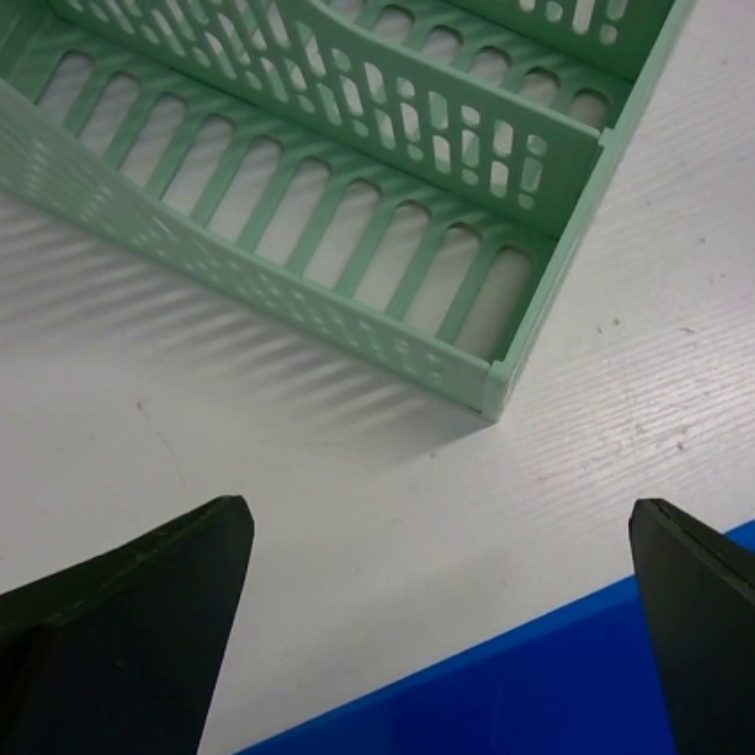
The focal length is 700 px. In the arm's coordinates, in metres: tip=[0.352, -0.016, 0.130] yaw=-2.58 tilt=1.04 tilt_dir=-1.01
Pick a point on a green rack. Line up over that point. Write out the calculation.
Green rack: at (380, 170)
Where the gripper would land: (453, 528)
Gap right in the picture ≈ -0.031 m
Gap up in the picture ≈ 0.148 m
Picture right, in the arm's axes = (cos(yaw), sin(yaw)) = (cos(-2.58), sin(-2.58)) = (-0.846, -0.533)
Picture up, in the arm's axes = (-sin(yaw), cos(yaw)) = (0.533, -0.846)
Move = gap right · picture right + gap up · picture up = -0.031 · (-0.846, -0.533) + 0.148 · (0.533, -0.846) = (0.105, -0.109) m
Goal = tip + move = (0.352, -0.016) + (0.105, -0.109) = (0.457, -0.125) m
Length of the move = √(0.105² + (-0.109)²) = 0.151 m
Lined up to begin with (within 0.02 m)? 0.151 ≥ 0.02, so no
